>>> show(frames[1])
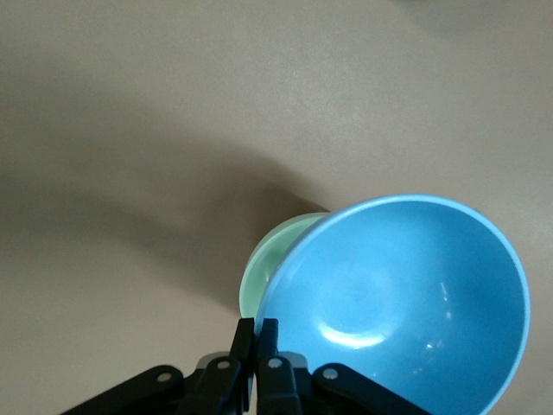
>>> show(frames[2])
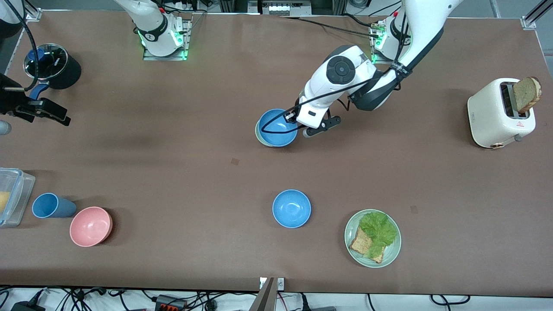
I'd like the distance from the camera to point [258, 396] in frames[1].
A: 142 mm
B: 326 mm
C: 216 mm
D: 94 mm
D
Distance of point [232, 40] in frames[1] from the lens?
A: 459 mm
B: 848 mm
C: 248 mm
C
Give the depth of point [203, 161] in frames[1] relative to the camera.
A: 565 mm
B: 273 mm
B
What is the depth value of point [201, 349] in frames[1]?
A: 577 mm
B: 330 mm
B
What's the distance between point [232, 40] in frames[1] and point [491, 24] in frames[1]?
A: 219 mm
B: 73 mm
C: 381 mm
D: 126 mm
A
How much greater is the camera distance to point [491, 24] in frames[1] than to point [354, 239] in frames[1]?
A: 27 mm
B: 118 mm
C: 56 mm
B
